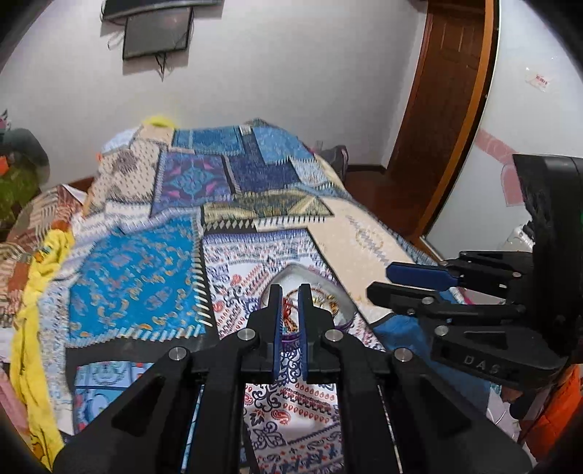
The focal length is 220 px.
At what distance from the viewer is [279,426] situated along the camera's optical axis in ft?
0.469

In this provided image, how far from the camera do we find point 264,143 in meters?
0.727

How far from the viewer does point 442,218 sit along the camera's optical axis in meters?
1.083

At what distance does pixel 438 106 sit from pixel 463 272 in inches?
78.48

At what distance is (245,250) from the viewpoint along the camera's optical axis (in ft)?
0.993

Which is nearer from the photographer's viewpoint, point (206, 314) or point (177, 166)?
point (206, 314)

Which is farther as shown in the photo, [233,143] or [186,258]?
[233,143]

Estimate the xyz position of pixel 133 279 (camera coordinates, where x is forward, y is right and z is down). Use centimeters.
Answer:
(23.1, -20.4, 5.6)

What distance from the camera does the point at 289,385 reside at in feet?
0.570

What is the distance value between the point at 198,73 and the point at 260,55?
0.405m

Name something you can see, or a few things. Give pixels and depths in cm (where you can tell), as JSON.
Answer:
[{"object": "dark screen", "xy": [157, 33]}, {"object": "brown wooden door", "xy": [443, 90], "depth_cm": 124.7}, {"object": "patchwork blanket", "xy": [189, 175], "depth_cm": 53.1}]

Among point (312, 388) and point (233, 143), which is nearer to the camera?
point (312, 388)

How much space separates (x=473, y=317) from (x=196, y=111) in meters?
1.526

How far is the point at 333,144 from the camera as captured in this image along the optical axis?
1790 mm

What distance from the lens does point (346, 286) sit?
0.951 ft

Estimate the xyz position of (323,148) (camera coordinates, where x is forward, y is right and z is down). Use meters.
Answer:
(1.780, 0.265, -0.730)

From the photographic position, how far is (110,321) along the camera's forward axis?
178 millimetres

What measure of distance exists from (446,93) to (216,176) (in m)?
1.918
